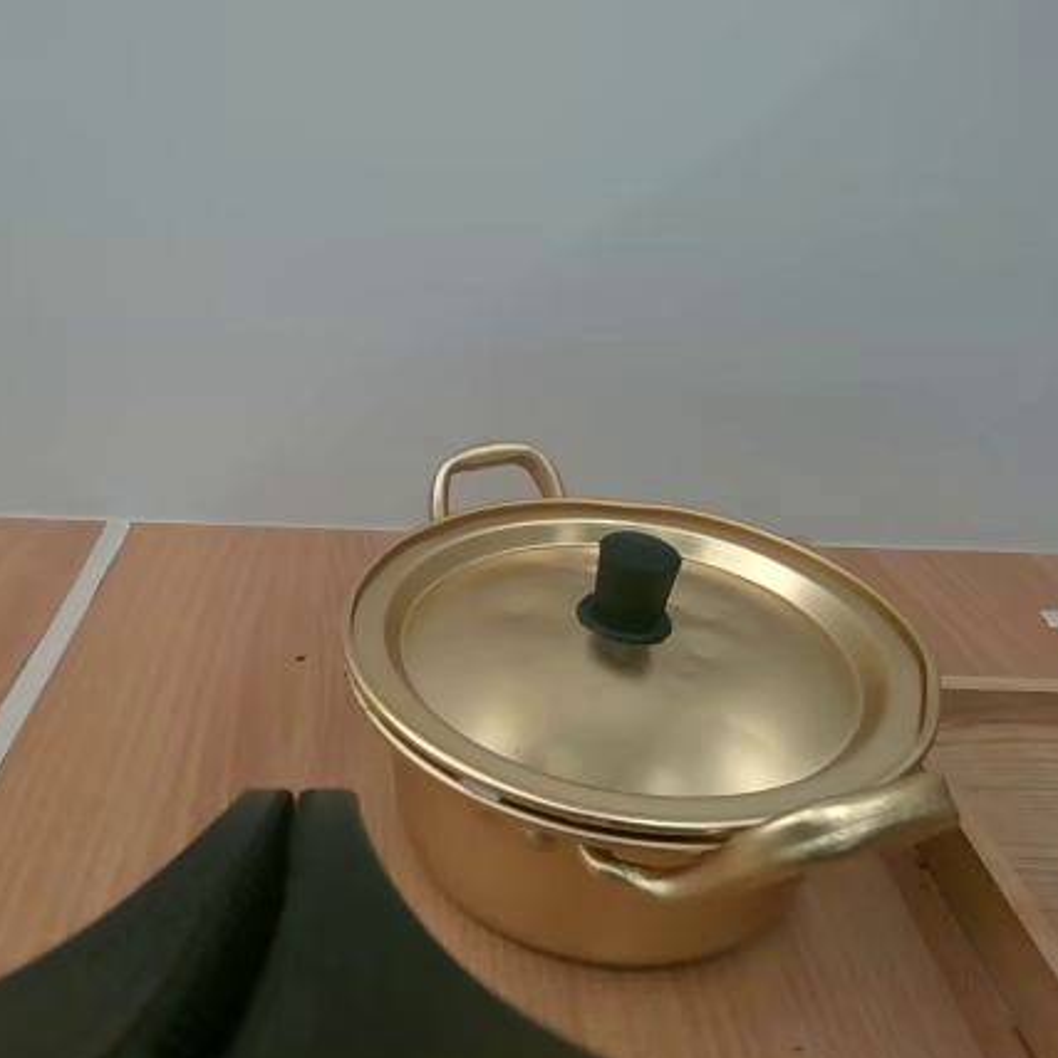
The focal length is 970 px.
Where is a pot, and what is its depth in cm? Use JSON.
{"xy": [657, 828], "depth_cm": 21.5}
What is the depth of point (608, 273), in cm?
43.0
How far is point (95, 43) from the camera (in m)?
0.383
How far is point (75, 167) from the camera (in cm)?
40.9
